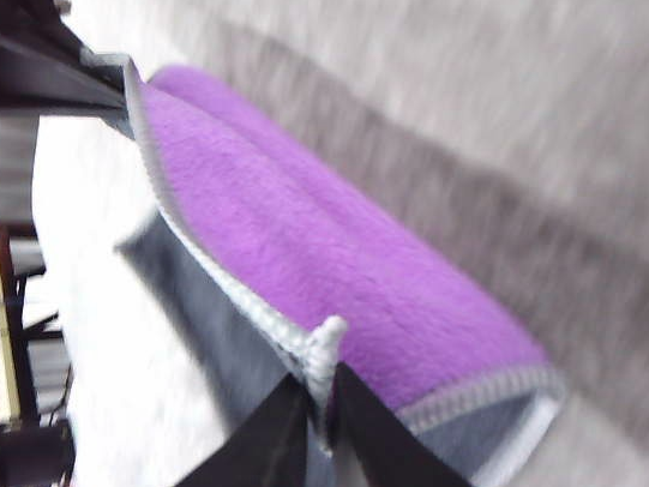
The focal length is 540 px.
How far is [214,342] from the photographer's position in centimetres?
28.2

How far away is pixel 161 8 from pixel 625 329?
0.339 meters

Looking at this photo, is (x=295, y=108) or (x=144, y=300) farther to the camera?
(x=144, y=300)

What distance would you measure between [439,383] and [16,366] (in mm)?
1090

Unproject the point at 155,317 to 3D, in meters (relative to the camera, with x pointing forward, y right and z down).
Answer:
(0.349, -0.109, 0.048)

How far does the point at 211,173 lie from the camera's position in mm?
195

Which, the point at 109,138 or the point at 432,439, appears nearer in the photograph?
the point at 432,439

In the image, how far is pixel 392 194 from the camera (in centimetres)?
17.4

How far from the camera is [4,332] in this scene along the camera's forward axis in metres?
1.059

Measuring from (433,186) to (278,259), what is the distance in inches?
2.00

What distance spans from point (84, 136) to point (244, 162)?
387 millimetres

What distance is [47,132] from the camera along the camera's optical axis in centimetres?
67.2

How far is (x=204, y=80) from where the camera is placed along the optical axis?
27.8 centimetres

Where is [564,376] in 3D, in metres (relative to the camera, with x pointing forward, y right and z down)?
(0.126, 0.055, 0.031)

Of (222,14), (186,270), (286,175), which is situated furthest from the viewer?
(186,270)

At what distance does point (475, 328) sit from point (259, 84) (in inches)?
6.39

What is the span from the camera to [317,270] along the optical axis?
154 mm

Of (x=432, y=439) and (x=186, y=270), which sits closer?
(x=432, y=439)

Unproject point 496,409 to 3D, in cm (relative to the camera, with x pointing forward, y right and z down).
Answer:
(12.8, 4.0, 3.9)

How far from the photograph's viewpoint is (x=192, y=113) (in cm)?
22.7

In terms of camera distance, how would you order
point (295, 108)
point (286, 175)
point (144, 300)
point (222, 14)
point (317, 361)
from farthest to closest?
point (144, 300)
point (222, 14)
point (295, 108)
point (286, 175)
point (317, 361)

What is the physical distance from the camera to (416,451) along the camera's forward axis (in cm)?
8.5

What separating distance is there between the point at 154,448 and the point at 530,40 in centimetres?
31.8
